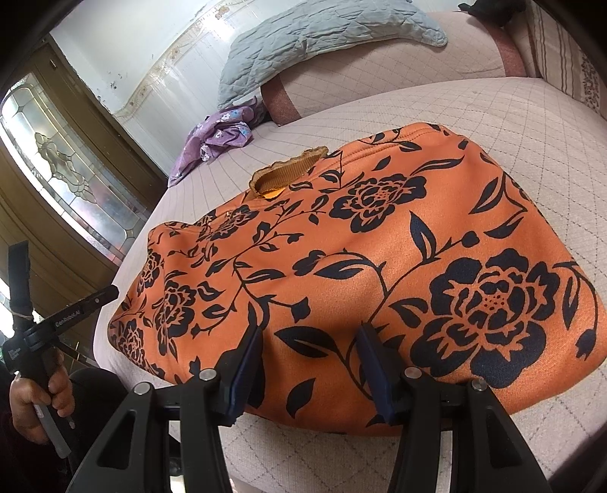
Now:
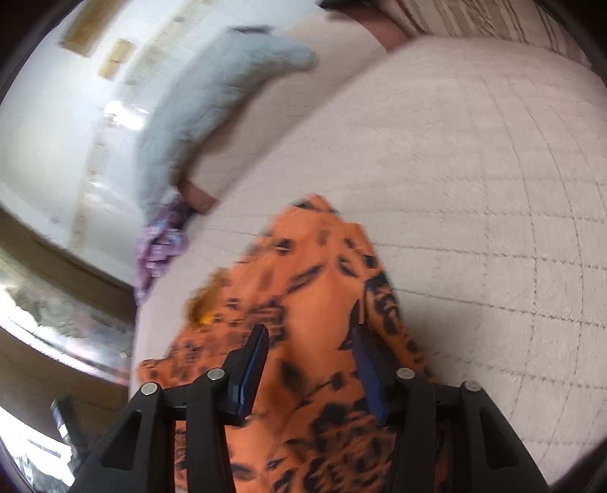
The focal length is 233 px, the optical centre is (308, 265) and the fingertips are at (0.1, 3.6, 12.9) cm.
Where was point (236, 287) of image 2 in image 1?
[344, 159]
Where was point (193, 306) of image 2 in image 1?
[262, 176]
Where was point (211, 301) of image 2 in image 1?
[286, 177]
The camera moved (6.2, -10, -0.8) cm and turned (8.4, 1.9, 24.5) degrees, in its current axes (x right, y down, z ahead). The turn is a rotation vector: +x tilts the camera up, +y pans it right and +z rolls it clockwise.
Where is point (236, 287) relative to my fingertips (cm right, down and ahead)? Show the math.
Match in image 1: (344, 159)
Lens distortion: too large to triangulate
Depth by eye ≈ 24.0 cm
Right of the camera ≈ -7.6 cm
Down from the camera ≈ 2.3 cm
Offset = (right, down, depth) − fingertips = (-7.6, 2.3, 24.0) − (0.1, 3.6, 12.9) = (-7.7, -1.3, 11.1) cm
Between the fingers? no
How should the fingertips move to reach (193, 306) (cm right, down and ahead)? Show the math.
Match in image 1: (262, 176)
Lens distortion: too large to triangulate
Depth by eye ≈ 30.8 cm
Right of the camera ≈ -16.8 cm
Down from the camera ≈ 6.1 cm
Offset = (right, down, depth) − fingertips = (-16.8, 6.1, 30.8) − (0.1, 3.6, 12.9) = (-16.9, 2.5, 17.9) cm
Between the fingers? no
